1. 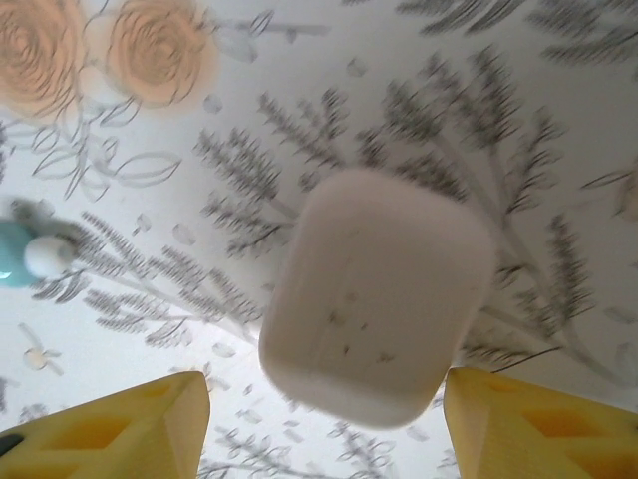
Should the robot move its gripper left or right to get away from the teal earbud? right
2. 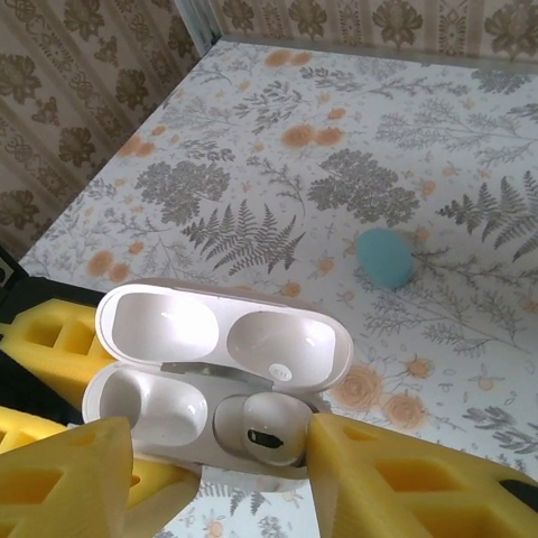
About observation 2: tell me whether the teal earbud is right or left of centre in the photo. right
